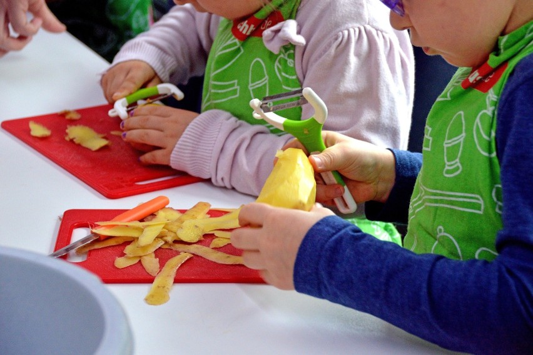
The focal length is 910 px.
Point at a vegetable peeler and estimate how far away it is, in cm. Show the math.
Position in the image: (303, 131)
Opposite edges: (278, 94), (356, 208)
Apparent size = √((356 − 278)² + (208 − 94)²) = 138 px
Real size ≈ 16.7 cm
Distance from the camera = focal length × real size ÷ apparent size = 910 × 16.7 ÷ 138 = 110.1 cm
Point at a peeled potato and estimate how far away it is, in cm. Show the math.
Position in the image: (290, 182)
Opposite edges: (283, 206), (299, 149)
Apparent size = √((299 − 283)² + (206 − 149)²) = 59 px
Real size ≈ 6.6 cm
Distance from the camera = focal length × real size ÷ apparent size = 910 × 6.6 ÷ 59 = 101.8 cm
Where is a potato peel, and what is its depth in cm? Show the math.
Position in the image: (165, 280)
Opposite edges: (150, 304), (182, 253)
Apparent size = √((182 − 150)² + (304 − 253)²) = 60 px
Real size ≈ 6.6 cm
Distance from the camera = focal length × real size ÷ apparent size = 910 × 6.6 ÷ 60 = 100.1 cm
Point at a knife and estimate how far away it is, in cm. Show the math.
Position in the image: (121, 217)
Opposite edges: (50, 256), (167, 197)
Apparent size = √((167 − 50)² + (256 − 197)²) = 131 px
Real size ≈ 16.1 cm
Distance from the camera = focal length × real size ÷ apparent size = 910 × 16.1 ÷ 131 = 111.8 cm
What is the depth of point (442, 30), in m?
0.947
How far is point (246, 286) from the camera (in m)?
1.007
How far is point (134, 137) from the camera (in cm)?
132.1
